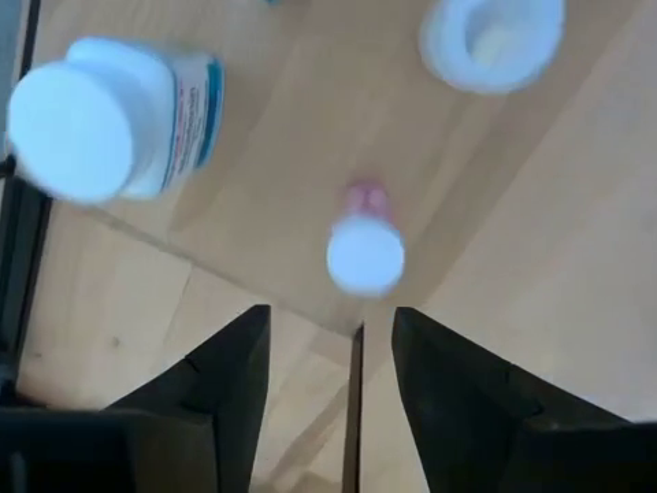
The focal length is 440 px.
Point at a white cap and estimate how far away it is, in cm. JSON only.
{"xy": [366, 249], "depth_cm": 14.8}
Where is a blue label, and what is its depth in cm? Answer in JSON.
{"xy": [190, 118], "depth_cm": 16.5}
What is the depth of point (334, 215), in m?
0.212
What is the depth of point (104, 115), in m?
0.126
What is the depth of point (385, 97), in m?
0.187
